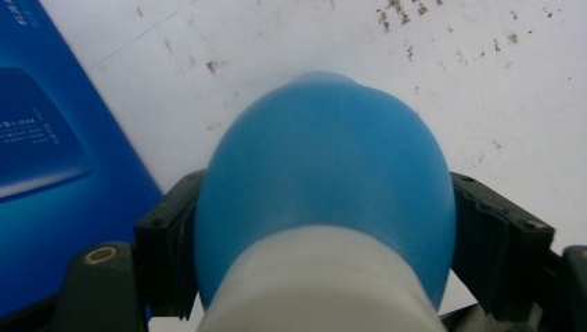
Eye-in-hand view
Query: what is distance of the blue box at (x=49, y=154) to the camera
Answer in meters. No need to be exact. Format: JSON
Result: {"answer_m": 0.16}
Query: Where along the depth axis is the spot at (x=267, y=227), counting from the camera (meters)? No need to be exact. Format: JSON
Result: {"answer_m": 0.07}
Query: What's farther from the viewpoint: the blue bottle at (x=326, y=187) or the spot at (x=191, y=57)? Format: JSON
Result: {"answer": "spot at (x=191, y=57)"}
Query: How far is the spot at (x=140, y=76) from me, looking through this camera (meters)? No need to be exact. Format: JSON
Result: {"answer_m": 0.21}
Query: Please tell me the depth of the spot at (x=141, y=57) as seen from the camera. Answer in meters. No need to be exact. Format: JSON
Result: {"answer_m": 0.21}
